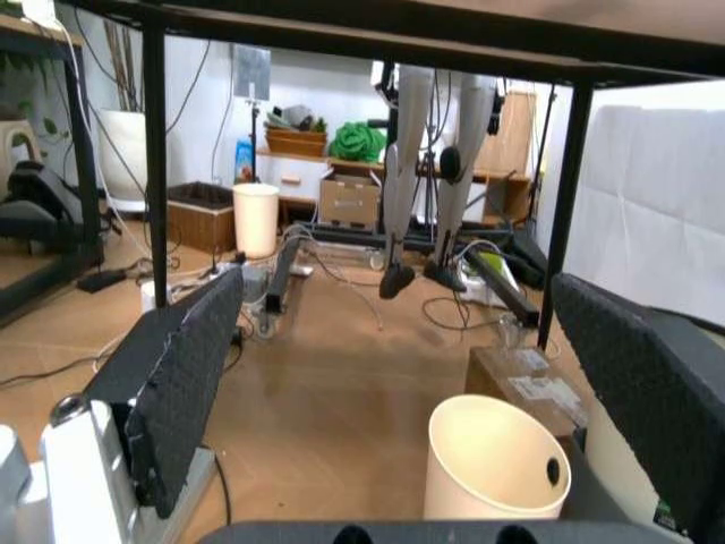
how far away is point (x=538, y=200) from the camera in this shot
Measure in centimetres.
The distance from the camera to point (x=538, y=200) comes out to 238 centimeters.
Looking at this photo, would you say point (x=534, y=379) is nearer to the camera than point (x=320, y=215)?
Yes
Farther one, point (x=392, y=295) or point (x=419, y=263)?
Between point (x=392, y=295) and point (x=419, y=263), the more distant from the lens is point (x=419, y=263).
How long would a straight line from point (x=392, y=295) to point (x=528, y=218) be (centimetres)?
Between point (x=392, y=295) and point (x=528, y=218), the distance is 153 centimeters.
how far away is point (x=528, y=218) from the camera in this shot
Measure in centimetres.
Along the camera's viewing axis, point (x=528, y=218) is 242 centimeters out.
